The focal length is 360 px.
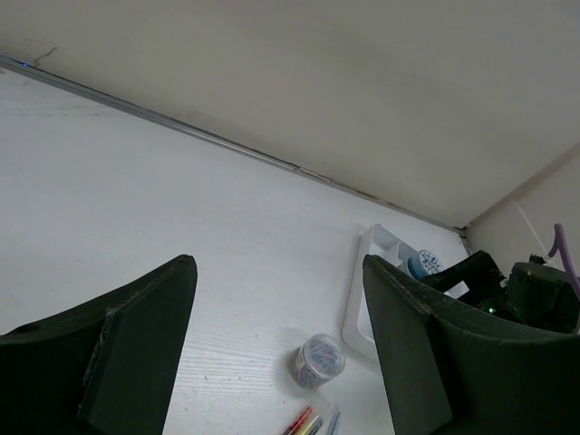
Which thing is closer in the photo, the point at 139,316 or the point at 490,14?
the point at 139,316

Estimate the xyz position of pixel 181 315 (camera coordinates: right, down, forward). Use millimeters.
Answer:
(-41, 34, 130)

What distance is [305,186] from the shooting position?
734mm

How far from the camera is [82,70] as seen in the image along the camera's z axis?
22.32 inches

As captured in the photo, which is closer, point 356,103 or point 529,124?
point 356,103

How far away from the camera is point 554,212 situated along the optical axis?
0.830 m

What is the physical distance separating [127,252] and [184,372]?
0.547 ft

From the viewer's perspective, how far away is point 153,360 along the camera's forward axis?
104 mm

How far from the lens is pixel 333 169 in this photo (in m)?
0.791

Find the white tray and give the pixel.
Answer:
[361, 304]

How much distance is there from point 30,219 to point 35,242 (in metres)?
0.032

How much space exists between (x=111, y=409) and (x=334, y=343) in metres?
0.429

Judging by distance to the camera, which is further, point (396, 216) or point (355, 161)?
point (396, 216)

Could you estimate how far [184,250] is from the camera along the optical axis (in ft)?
1.635

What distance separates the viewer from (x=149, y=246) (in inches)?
18.66

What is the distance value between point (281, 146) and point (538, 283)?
506 millimetres

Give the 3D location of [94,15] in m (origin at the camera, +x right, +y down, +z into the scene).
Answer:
(-0.287, -0.300, 0.508)

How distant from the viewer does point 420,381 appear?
8.6 cm
